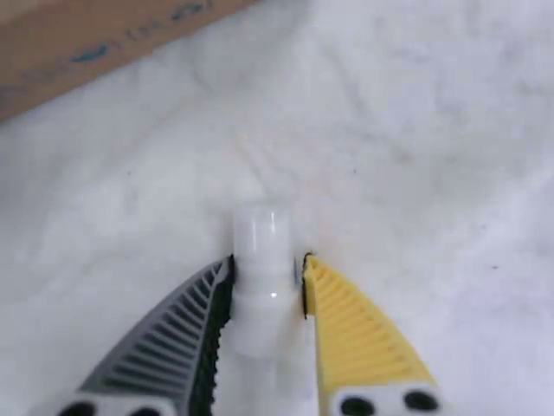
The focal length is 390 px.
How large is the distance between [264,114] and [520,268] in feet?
0.340

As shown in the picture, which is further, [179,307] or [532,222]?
[532,222]

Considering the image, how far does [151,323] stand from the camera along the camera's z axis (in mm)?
92

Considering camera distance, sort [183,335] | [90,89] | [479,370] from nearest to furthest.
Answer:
[183,335] → [90,89] → [479,370]

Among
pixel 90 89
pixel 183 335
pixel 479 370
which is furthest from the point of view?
pixel 479 370

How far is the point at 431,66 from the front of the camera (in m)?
0.125

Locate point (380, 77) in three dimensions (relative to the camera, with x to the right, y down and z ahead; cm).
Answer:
(3.3, -4.2, 12.4)

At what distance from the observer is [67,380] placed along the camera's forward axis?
0.125m

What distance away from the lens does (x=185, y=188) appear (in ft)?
0.399

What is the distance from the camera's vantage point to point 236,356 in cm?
13.1

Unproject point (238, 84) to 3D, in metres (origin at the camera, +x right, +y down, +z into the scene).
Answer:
(-0.012, -0.038, 0.120)

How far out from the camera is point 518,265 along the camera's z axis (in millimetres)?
138

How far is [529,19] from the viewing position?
127 mm

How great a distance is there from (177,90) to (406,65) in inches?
2.83

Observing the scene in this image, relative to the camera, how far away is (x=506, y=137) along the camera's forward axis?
0.430ft

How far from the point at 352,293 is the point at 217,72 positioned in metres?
0.076

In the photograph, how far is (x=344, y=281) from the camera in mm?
109

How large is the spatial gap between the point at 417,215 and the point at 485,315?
45 mm

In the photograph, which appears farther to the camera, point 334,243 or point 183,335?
point 334,243

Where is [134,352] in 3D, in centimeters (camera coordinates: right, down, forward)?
(-3.0, 3.0, 8.4)

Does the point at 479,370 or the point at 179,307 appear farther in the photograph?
the point at 479,370

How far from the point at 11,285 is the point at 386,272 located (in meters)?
0.119

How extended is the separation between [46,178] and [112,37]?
50mm
